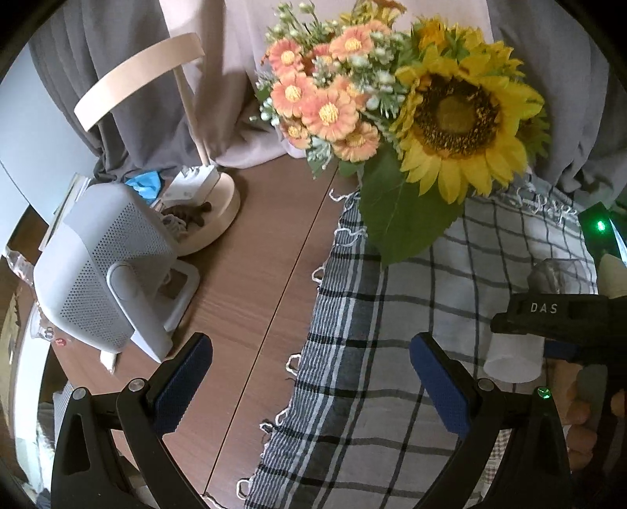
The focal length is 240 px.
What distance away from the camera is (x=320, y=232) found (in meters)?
0.33

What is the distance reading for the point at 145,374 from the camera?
0.825 feet

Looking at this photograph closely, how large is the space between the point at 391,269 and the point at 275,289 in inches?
5.70

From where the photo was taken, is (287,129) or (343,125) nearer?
(343,125)

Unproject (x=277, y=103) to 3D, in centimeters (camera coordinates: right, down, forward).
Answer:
(-2.0, -9.8, 12.1)

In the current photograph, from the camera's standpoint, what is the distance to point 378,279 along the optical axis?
0.910 feet

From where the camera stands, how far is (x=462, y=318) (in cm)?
23.4

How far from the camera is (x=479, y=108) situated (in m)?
0.09

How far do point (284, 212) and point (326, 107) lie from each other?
10.39 inches

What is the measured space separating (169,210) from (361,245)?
0.31 metres

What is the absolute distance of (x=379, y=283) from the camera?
0.28 meters

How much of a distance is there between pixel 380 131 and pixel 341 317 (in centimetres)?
19.5

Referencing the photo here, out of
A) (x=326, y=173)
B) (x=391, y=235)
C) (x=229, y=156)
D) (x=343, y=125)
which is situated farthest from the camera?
(x=229, y=156)

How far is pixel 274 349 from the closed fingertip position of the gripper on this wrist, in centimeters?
14.4

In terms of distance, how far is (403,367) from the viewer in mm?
220

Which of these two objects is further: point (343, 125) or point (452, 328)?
point (452, 328)

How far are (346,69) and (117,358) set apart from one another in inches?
17.50

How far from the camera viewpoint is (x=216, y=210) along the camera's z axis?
1.134ft

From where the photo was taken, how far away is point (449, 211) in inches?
5.64

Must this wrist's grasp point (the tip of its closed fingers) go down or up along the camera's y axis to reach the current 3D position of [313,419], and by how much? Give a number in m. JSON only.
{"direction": "down", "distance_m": 0.118}

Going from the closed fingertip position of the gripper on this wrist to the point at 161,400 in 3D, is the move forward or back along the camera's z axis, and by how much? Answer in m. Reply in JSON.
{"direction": "back", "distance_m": 0.071}

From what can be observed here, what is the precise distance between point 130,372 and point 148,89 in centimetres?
57.1

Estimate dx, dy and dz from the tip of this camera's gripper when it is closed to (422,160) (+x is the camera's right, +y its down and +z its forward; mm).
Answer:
(73, -103, 3)

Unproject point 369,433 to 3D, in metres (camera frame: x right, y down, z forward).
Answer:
(0.057, 0.164, 0.190)

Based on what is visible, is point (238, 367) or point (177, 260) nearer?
point (238, 367)

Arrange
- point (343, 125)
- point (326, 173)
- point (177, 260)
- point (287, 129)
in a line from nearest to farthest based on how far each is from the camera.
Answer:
point (343, 125)
point (287, 129)
point (177, 260)
point (326, 173)

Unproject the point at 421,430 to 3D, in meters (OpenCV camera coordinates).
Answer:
(0.111, 0.164, 0.181)
